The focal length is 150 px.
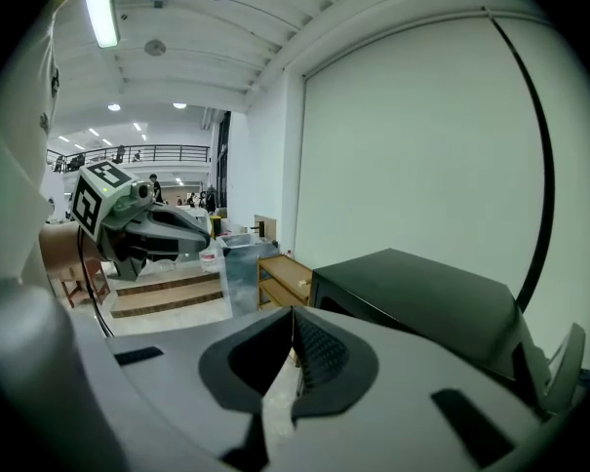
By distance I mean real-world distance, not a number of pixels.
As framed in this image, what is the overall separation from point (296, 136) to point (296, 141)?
0.063 meters

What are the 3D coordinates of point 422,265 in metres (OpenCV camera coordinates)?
(0.341, 0.080, 0.320)

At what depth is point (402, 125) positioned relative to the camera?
25.38 inches

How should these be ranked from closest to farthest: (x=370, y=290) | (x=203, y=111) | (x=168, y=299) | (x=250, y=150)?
(x=370, y=290) → (x=168, y=299) → (x=250, y=150) → (x=203, y=111)

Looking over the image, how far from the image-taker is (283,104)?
1.212 m

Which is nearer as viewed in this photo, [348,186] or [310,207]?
[348,186]

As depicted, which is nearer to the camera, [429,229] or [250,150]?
[429,229]

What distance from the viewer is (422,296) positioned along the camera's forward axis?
191 millimetres

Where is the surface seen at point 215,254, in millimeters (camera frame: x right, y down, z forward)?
(-1157, 263, 1976)

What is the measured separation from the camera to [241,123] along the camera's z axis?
7.275 ft

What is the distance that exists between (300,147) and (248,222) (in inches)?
51.94

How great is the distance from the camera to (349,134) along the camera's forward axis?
0.936m

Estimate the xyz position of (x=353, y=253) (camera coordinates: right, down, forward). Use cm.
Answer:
(43.2, 12.6, 104.7)

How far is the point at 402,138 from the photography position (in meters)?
0.669

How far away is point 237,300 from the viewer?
50.98 inches

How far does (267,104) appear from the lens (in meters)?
1.447

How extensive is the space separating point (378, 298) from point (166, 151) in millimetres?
8680

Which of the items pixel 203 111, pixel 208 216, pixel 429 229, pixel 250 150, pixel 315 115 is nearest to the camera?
pixel 429 229

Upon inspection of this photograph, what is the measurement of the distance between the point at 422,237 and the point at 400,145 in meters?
0.550

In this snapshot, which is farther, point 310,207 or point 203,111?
point 203,111

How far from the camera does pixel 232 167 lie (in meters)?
2.714

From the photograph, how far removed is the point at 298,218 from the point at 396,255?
3.792ft

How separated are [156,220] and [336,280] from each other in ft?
0.974
